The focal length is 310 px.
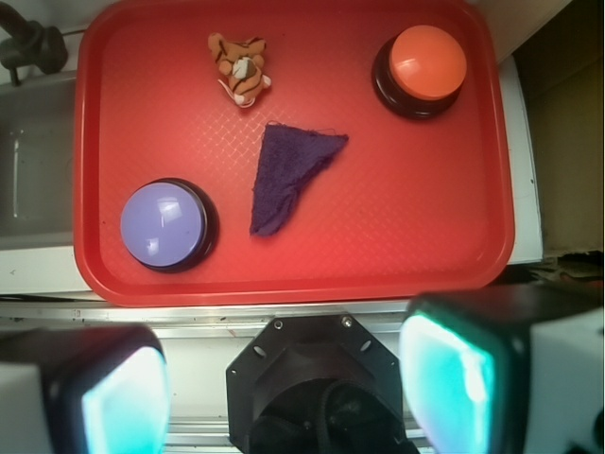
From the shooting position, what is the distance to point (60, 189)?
1.095ft

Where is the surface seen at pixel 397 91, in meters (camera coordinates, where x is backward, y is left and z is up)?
(-0.289, -0.104, 0.132)

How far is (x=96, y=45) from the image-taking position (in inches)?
12.46

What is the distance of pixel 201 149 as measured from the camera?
315 mm

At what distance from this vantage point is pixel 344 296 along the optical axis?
0.965 feet

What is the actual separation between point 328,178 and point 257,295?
0.439 feet

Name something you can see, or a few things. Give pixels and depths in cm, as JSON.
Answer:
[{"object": "tiger", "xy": [242, 69], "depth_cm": 29.9}, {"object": "orange button", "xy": [424, 65], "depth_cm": 27.1}]

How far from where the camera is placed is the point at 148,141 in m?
0.32

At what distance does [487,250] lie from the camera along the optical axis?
0.993 feet

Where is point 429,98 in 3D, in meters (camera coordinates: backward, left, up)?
(-0.281, -0.131, 0.123)

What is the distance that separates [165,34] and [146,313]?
29.7cm

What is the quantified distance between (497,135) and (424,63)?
105 millimetres

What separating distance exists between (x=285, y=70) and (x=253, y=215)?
0.15 metres

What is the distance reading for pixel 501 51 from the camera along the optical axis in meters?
0.30

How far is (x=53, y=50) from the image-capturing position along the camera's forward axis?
12.38 inches
